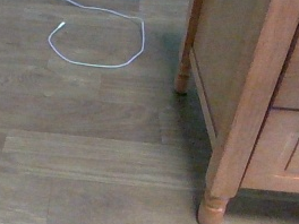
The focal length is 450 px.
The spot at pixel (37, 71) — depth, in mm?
1033

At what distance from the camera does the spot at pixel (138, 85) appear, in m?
1.048

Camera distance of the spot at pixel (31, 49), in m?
1.104

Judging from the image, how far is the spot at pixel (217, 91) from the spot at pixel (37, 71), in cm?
47.6

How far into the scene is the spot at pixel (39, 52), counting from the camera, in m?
1.096

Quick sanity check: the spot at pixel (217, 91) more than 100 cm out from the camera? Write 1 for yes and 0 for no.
0

